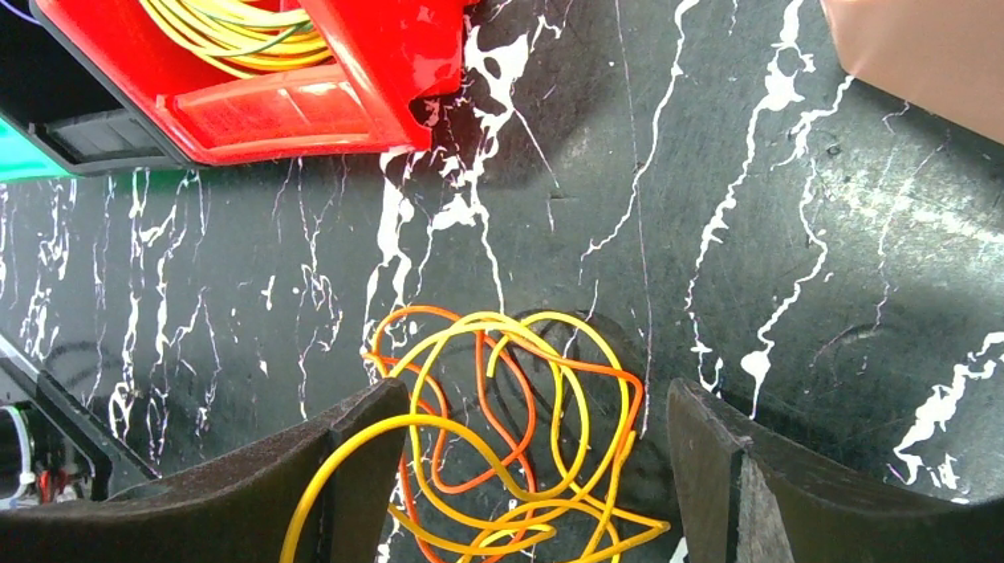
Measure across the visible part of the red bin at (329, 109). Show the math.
Physical span ≈ 12.4 cm
Edge pixels: (109, 82), (459, 82)
Apparent span = 459 - 109 = 350 px
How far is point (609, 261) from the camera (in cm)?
16.9
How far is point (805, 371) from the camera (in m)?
0.14
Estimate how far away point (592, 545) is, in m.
0.17
